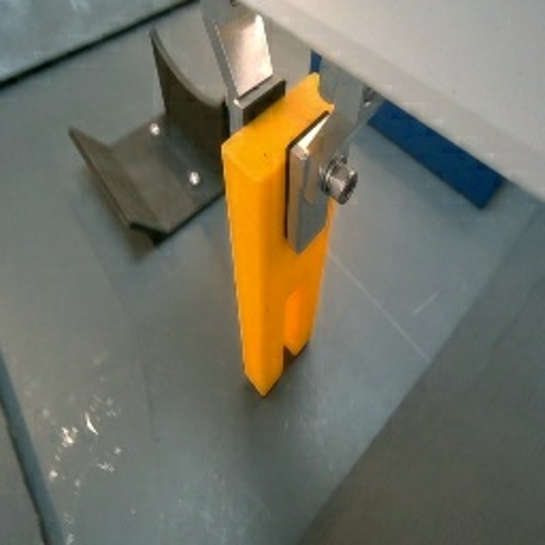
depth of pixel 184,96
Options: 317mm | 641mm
317mm
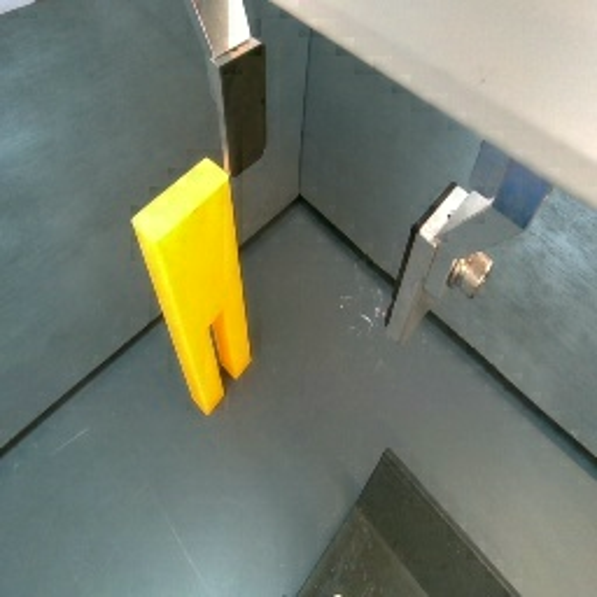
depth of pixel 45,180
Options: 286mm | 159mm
286mm
